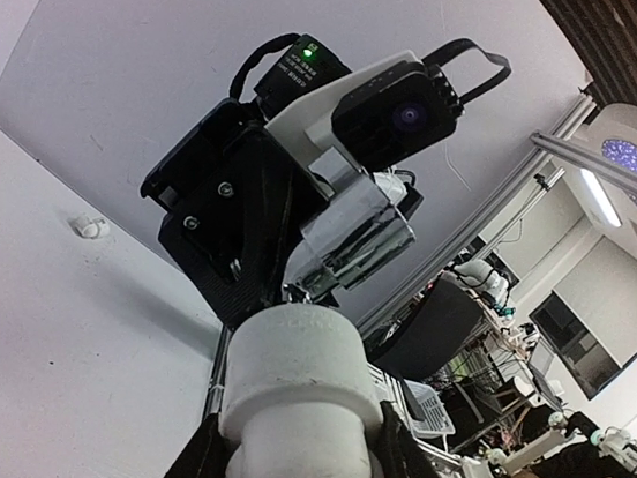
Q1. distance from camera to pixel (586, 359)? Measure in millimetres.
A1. 4281 mm.

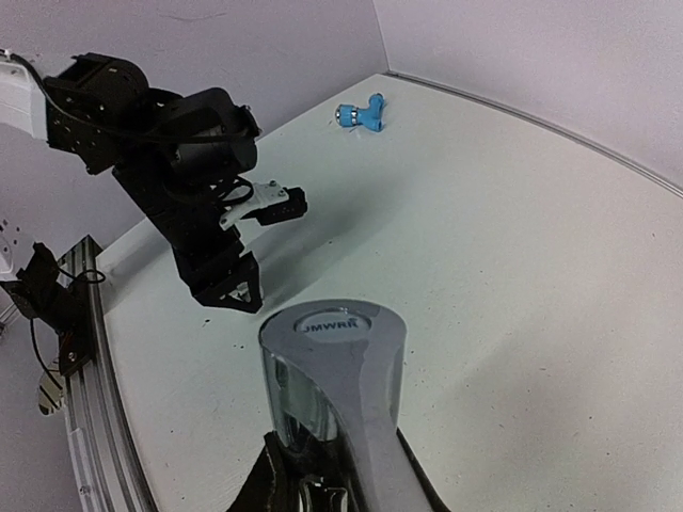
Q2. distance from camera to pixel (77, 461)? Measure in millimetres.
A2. 316 mm.

